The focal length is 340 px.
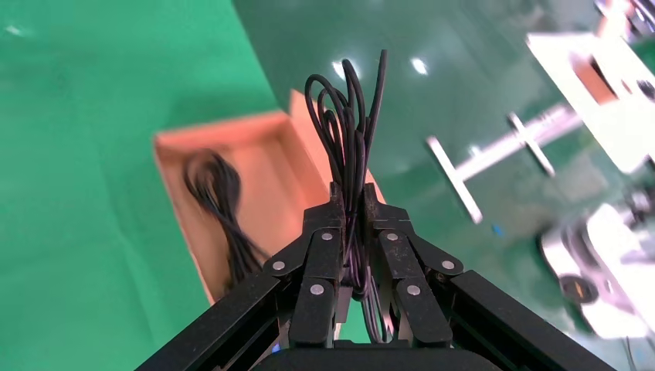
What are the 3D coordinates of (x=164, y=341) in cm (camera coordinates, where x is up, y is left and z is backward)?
(-15.7, 17.1, -34.5)

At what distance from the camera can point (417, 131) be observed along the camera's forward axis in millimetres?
1581

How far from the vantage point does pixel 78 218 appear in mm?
356

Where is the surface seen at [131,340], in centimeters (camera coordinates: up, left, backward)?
(-15.1, 19.7, -33.2)

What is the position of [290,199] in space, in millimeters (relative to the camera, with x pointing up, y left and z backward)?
(-13, 55, -469)

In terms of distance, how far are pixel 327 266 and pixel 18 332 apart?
1.171 feet

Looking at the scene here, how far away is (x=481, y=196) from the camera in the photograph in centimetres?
156.0

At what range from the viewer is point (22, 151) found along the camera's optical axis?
14.16 inches

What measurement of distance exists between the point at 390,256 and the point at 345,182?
5.4 cm

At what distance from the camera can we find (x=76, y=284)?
0.331 m

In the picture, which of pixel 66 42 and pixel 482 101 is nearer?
pixel 66 42

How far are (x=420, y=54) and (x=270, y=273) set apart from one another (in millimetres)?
2009

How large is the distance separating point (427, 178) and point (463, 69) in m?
0.855

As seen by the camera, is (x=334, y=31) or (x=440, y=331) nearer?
(x=440, y=331)

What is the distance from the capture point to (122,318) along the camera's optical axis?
33.6cm

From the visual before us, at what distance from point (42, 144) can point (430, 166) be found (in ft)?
4.513

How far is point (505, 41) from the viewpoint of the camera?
2071 millimetres

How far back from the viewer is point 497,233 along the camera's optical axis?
150.0cm

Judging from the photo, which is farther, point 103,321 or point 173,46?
point 173,46

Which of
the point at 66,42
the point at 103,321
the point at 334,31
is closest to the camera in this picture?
the point at 103,321

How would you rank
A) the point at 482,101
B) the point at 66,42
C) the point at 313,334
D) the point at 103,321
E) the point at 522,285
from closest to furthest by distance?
the point at 313,334 < the point at 103,321 < the point at 66,42 < the point at 522,285 < the point at 482,101

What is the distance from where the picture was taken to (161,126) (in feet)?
1.450

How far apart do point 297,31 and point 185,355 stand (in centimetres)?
161.0
